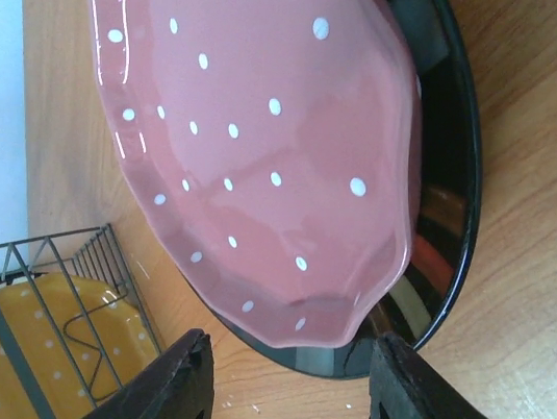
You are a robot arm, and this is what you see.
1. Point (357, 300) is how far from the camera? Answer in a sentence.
Along the camera's viewing axis, point (357, 300) is 5.4 inches out.
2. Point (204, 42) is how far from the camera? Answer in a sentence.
Along the camera's viewing axis, point (204, 42) is 6.6 inches out.
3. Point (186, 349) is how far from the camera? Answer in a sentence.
Along the camera's viewing axis, point (186, 349) is 3.1 inches out.
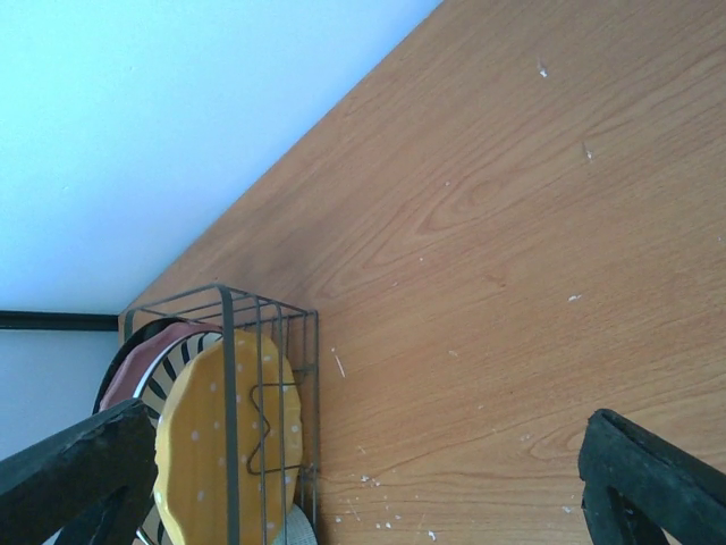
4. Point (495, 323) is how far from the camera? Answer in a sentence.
Along the camera's viewing axis, point (495, 323) is 13.2 inches out.
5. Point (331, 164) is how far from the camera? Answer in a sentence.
Along the camera's viewing axis, point (331, 164) is 19.3 inches out.
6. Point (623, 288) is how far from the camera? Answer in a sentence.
Along the camera's viewing axis, point (623, 288) is 10.9 inches out.
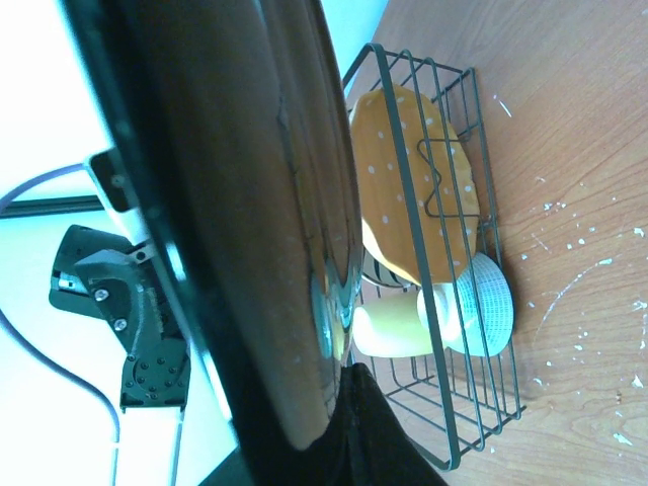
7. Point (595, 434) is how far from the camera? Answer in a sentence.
Along the camera's viewing axis, point (595, 434) is 12.9 inches out.
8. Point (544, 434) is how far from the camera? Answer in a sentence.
Along the camera's viewing axis, point (544, 434) is 15.0 inches out.
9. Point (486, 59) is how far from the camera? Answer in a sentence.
Along the camera's viewing axis, point (486, 59) is 15.6 inches out.
